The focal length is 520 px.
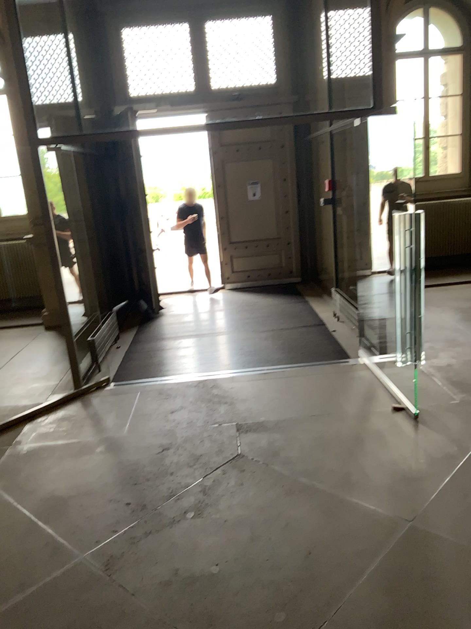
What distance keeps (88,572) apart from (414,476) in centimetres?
196

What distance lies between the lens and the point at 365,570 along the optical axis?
252 centimetres

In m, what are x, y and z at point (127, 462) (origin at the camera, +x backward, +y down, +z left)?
(-3.70, 1.05, 0.77)

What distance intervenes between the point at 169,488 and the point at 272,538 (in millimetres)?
820

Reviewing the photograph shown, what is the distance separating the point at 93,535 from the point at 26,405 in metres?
2.10

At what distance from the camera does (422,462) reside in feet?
11.1

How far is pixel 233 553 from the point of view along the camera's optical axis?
2717mm

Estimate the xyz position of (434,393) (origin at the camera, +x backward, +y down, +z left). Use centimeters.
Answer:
(-438, 67, -166)

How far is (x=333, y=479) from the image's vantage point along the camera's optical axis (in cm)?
328

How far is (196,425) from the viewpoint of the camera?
4156 millimetres

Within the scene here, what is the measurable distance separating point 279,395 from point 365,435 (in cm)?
98

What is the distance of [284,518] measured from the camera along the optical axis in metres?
2.95

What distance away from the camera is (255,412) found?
4.29m

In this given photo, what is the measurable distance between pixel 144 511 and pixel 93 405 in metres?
1.78

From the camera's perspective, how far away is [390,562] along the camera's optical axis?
255 centimetres

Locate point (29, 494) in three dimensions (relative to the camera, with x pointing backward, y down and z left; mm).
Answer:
(-3428, 1185, 1356)

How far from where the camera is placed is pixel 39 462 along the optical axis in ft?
12.5
